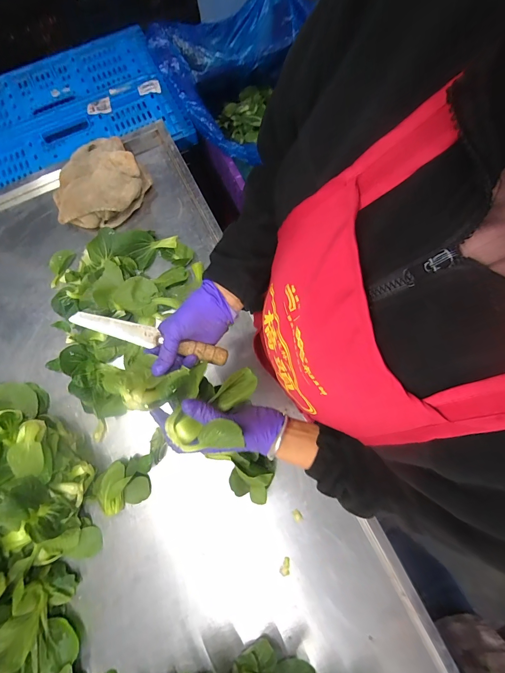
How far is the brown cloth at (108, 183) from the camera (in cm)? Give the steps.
Opposite edges: (59, 183), (152, 183)
True span across the line of sight ≈ 19.6 cm
Apparent span = 152 - 59 = 93 px
Focal length ≈ 310 px
Depth = focal length · true span / apparent span = 310 · 19.6 / 93 = 65.3 cm
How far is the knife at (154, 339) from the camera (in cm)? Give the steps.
Opposite edges: (68, 318), (228, 356)
True span across the line of sight ≈ 22.1 cm
Apparent span = √((228 - 68)² + (356 - 318)²) = 164 px
Depth = focal length · true span / apparent span = 310 · 22.1 / 164 = 41.8 cm
